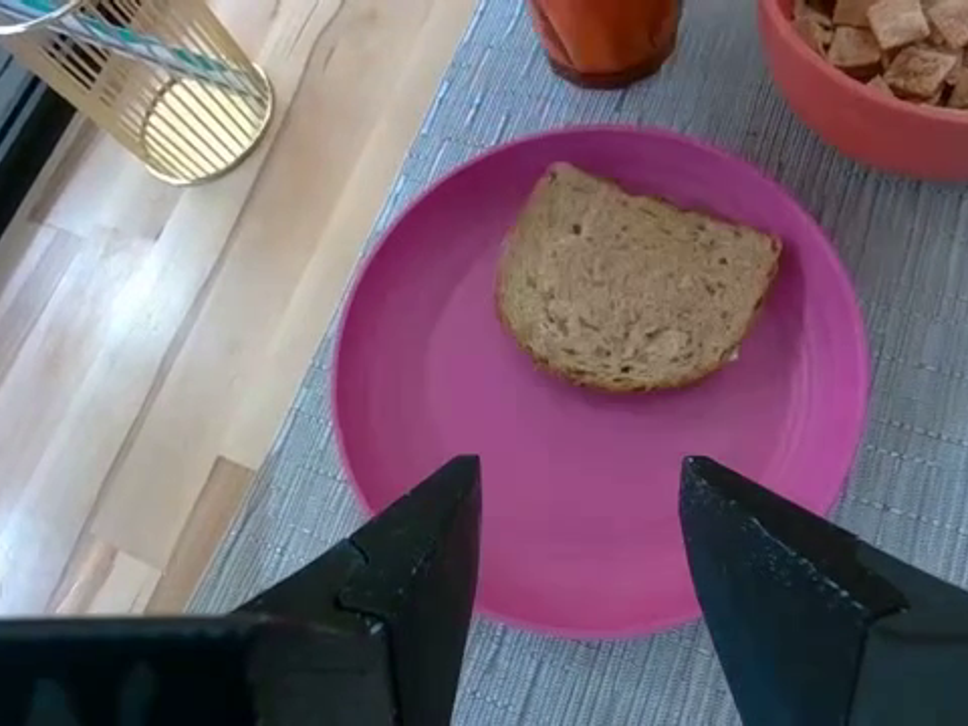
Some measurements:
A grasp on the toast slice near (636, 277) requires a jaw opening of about 98 mm.
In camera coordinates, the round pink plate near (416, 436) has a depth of 256 mm.
